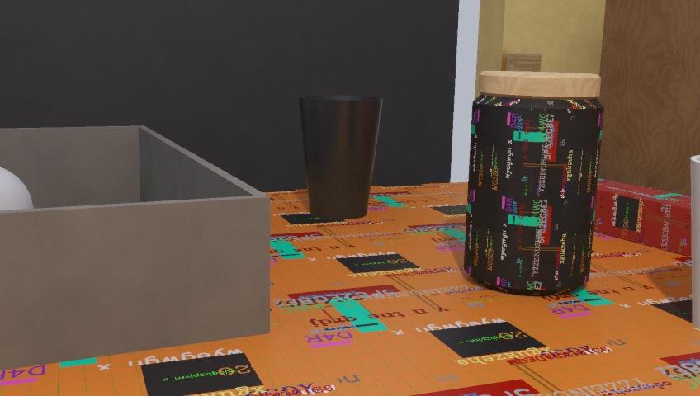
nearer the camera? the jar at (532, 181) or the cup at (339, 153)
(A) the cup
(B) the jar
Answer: B
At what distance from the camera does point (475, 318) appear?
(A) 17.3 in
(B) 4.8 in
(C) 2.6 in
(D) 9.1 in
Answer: A
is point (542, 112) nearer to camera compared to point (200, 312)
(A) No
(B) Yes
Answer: A
